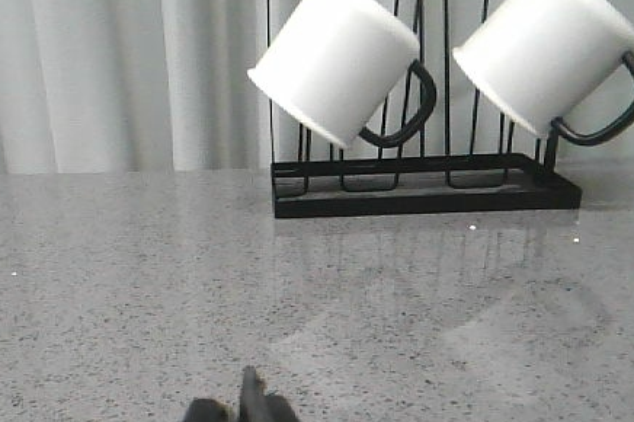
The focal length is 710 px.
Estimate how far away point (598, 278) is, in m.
0.408
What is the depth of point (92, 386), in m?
0.320
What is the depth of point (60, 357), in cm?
34.8
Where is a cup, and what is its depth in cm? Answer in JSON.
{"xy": [554, 41], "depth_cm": 46.1}
